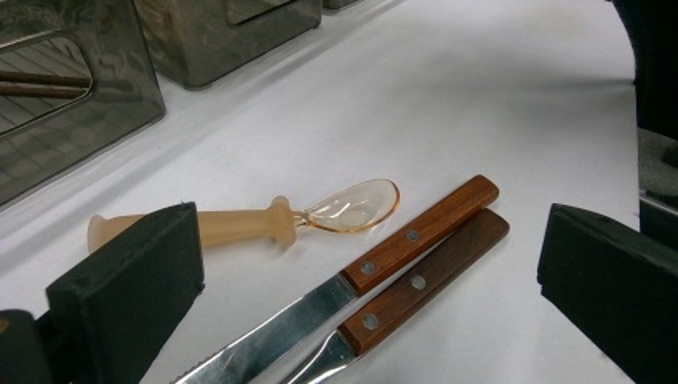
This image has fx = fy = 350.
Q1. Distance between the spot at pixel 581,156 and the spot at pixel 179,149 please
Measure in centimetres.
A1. 25.3 cm

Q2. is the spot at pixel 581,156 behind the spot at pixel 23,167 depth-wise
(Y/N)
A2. Y

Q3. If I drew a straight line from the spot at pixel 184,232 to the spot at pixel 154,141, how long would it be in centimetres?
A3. 14.0 cm

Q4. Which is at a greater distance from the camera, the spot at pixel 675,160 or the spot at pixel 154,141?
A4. the spot at pixel 675,160

